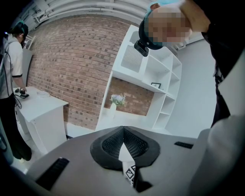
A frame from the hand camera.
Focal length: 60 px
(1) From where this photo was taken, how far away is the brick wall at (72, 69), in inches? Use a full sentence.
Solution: The z-distance from the camera to the brick wall at (72, 69) is 24.1 inches.
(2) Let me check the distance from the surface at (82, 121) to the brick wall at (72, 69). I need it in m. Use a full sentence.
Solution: Measured in 3D, the distance from the surface at (82, 121) to the brick wall at (72, 69) is 0.791 meters.
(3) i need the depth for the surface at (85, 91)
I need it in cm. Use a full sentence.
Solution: The surface at (85, 91) has a depth from the camera of 71.0 centimeters.
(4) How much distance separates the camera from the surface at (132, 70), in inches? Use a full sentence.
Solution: The estimated depth of the surface at (132, 70) from the camera is 19.1 inches.
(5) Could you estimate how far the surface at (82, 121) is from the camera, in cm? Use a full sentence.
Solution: The z-distance from the camera to the surface at (82, 121) is 76.2 centimeters.
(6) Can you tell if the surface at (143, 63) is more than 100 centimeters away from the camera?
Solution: No
